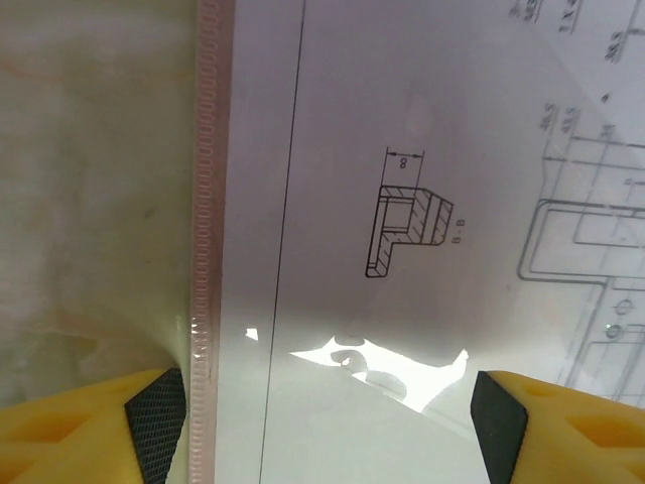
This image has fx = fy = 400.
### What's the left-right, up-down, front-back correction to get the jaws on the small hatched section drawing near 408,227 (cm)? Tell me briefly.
I'd say 1.8 cm to the right, 3.2 cm up and 1.0 cm forward.

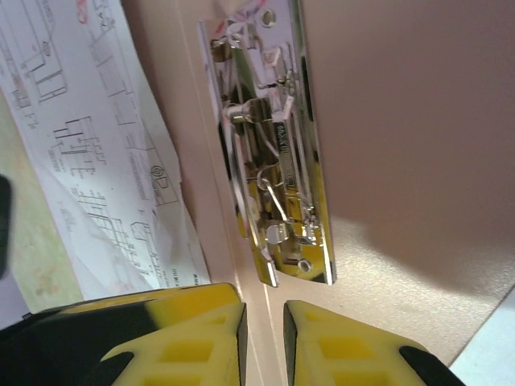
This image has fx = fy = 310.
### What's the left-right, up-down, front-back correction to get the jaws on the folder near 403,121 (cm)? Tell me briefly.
I'd say 3.8 cm to the right, 5.4 cm up and 1.7 cm forward.

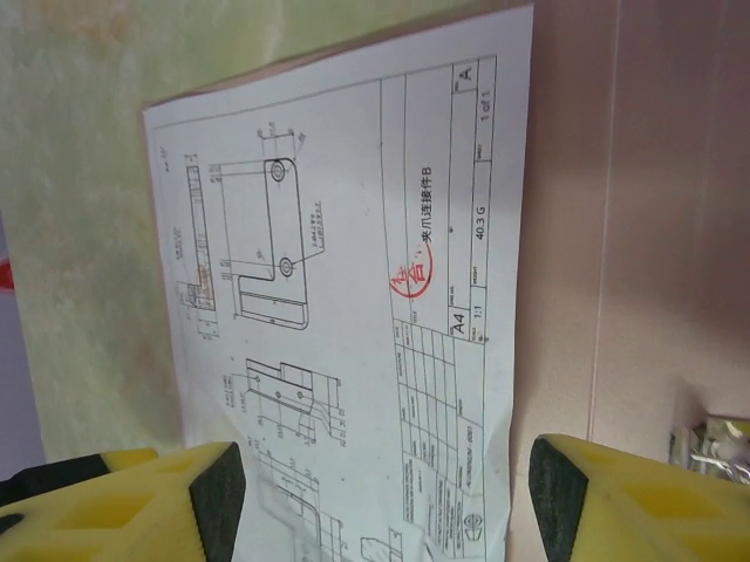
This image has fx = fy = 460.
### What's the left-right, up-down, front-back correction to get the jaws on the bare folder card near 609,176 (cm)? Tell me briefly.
I'd say 5.7 cm to the right, 4.8 cm up and 4.7 cm forward.

